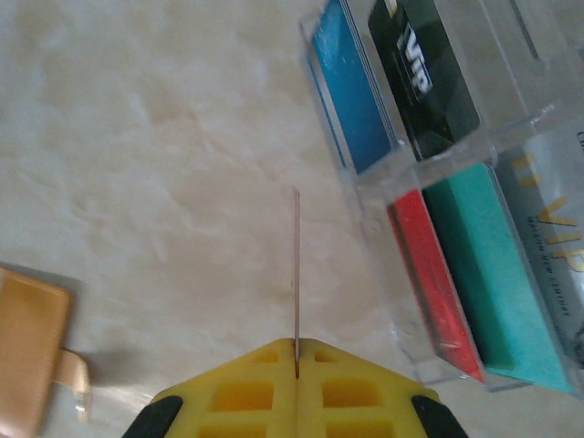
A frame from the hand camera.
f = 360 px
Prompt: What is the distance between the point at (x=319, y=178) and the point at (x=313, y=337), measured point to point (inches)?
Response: 3.7in.

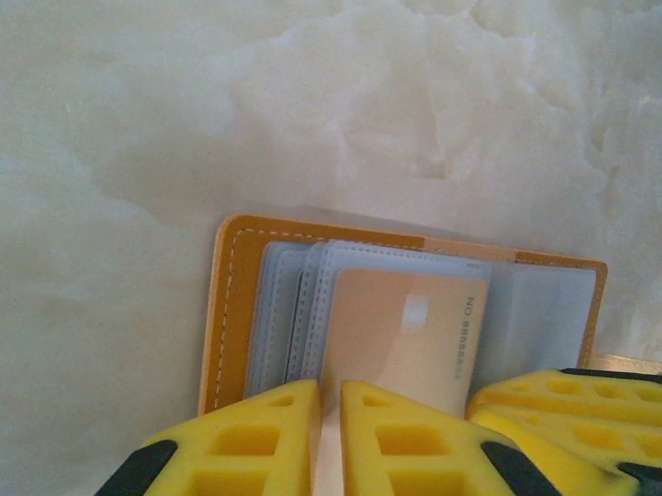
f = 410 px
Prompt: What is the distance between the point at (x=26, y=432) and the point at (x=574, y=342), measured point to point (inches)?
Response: 6.8in.

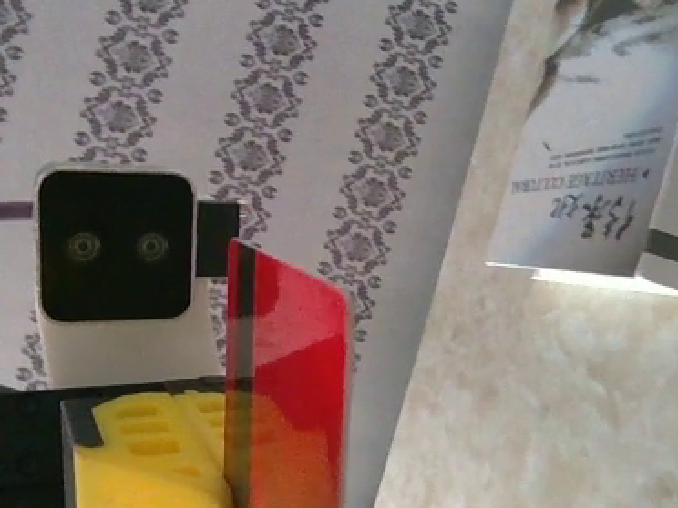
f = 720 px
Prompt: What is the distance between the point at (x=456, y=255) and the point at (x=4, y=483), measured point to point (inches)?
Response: 21.6in.

